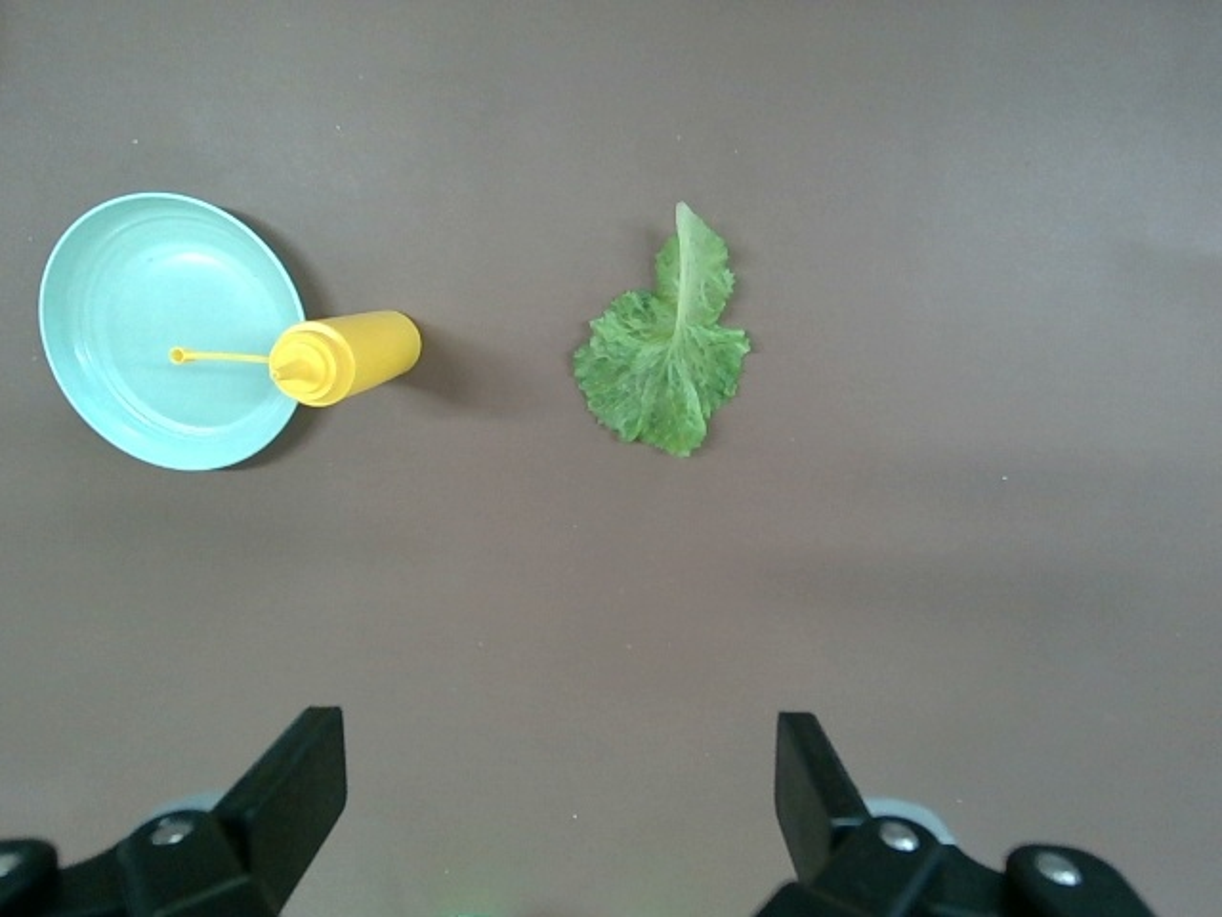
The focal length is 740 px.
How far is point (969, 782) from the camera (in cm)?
61.4
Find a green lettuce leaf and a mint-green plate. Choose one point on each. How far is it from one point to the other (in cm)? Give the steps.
Green lettuce leaf: at (655, 367), depth ≈ 53.1 cm
Mint-green plate: at (149, 276), depth ≈ 53.8 cm
Offset in the image plane ≈ 37.7 cm
Depth offset = 53.8 − 53.1 = 0.7 cm
Distance = √(offset in the image plane² + depth offset²) = √(37.7² + 0.7²) = 37.7 cm
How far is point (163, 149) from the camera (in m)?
0.522
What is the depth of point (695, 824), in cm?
63.7
